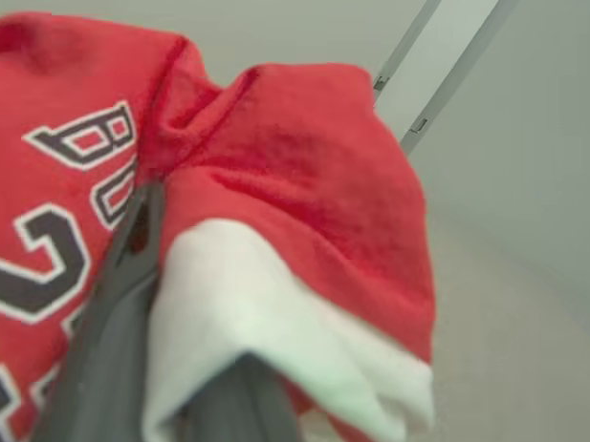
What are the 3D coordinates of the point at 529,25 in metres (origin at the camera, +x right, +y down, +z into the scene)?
(0.349, -0.299, 0.781)

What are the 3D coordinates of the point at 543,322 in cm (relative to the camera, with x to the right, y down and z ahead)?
(27.1, 11.1, 61.6)

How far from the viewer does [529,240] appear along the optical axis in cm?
84.9

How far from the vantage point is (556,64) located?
0.783 m

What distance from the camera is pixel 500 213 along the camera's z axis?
0.845m

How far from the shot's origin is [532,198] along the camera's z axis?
82.9cm

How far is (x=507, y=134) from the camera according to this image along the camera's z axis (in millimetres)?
821

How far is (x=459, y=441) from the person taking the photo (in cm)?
31.9

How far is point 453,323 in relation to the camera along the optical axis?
47.2 cm

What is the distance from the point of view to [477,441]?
0.332m

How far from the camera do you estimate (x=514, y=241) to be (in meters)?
0.846

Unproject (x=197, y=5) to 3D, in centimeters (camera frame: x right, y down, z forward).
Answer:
(-12.6, -29.0, 59.6)
